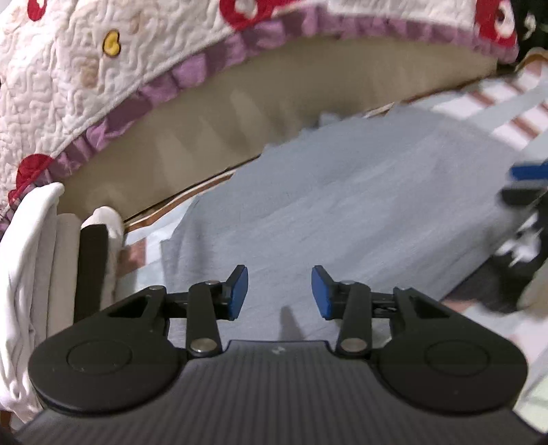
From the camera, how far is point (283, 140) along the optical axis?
0.48 m

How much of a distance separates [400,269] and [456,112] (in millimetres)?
427

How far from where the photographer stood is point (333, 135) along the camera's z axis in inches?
16.92

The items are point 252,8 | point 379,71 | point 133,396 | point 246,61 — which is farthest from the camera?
point 379,71

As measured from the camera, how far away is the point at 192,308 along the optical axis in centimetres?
8.0

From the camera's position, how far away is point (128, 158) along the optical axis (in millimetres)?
392

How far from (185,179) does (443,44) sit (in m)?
0.66

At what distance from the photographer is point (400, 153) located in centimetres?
37.0

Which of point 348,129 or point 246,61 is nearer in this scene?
point 246,61

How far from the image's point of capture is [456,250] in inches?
9.83

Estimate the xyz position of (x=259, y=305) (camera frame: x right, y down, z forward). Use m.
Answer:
(-0.019, 0.106, 0.277)

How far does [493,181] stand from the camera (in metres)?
0.29

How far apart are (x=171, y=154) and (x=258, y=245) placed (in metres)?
0.23

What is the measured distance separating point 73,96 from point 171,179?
24.4cm

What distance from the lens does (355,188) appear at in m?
0.34

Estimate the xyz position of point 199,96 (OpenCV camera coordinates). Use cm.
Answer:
(-12.3, -18.6, 37.0)

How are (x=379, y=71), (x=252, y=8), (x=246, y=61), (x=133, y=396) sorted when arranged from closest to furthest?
(x=133, y=396) → (x=252, y=8) → (x=246, y=61) → (x=379, y=71)

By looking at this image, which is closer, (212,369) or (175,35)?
(212,369)

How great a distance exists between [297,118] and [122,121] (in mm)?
309

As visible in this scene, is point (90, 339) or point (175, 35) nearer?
point (90, 339)

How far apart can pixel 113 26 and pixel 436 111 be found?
0.61 m

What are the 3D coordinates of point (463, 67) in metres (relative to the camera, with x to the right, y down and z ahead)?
(0.507, -0.391, 0.469)

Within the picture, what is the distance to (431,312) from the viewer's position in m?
0.07
